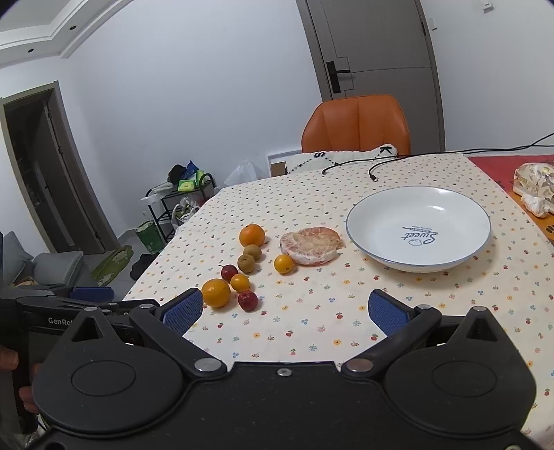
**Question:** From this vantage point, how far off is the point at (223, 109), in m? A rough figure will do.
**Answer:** 1.8 meters

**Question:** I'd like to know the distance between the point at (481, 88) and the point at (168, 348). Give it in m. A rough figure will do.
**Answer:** 1.5 meters

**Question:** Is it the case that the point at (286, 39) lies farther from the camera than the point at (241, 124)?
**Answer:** No

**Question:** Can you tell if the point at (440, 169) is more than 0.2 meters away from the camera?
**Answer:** Yes

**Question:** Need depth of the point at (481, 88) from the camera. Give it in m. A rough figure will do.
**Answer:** 0.9 meters

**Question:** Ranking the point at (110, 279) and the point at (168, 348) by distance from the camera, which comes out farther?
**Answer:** The point at (110, 279)

